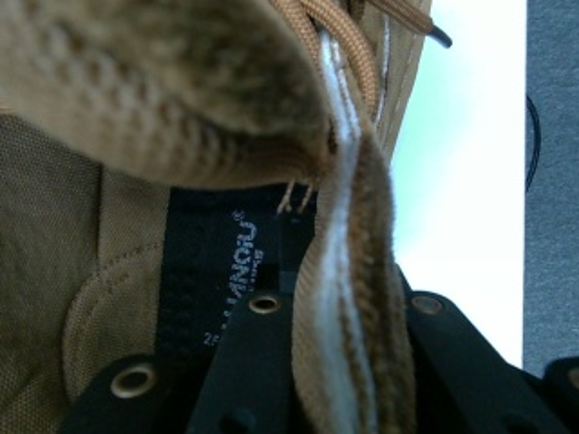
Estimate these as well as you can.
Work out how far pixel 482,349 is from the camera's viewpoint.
63 mm
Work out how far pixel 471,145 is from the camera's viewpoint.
281 mm
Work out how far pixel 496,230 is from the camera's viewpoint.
286 mm
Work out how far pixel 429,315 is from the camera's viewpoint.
72 mm
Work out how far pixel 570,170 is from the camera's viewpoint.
842 mm
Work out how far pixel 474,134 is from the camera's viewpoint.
281 mm
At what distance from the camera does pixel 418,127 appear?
284 mm
